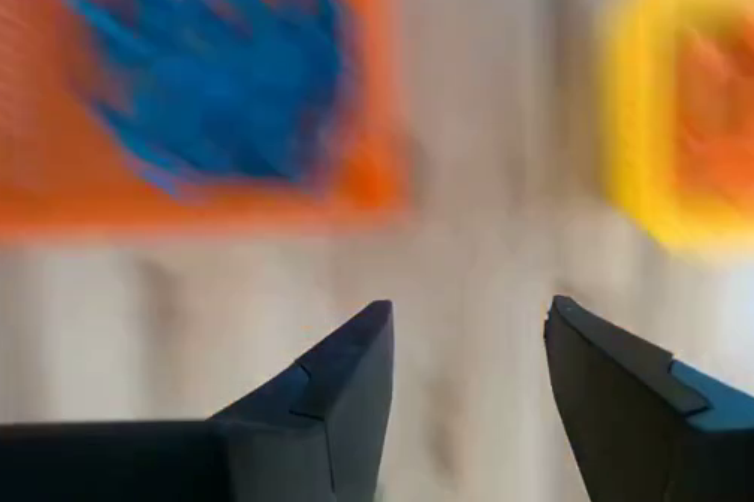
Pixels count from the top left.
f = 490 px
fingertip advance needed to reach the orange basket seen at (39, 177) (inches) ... 3
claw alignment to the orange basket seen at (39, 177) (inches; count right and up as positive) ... (-6, 0)
